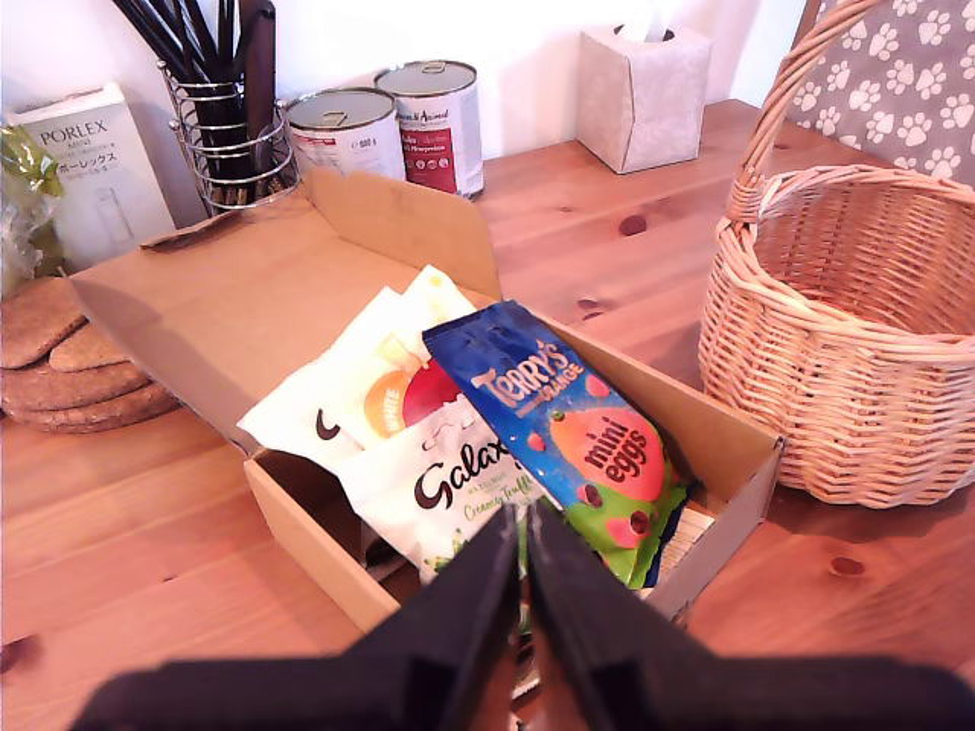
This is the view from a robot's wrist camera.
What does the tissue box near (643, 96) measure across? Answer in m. 0.148 metres
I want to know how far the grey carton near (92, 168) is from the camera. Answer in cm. 57.1 centimetres
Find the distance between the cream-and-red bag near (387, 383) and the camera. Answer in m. 0.375 metres
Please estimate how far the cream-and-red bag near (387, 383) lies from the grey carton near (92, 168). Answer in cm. 38.0 centimetres
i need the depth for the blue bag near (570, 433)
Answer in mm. 357 millimetres
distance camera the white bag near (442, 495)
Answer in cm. 34.3 centimetres
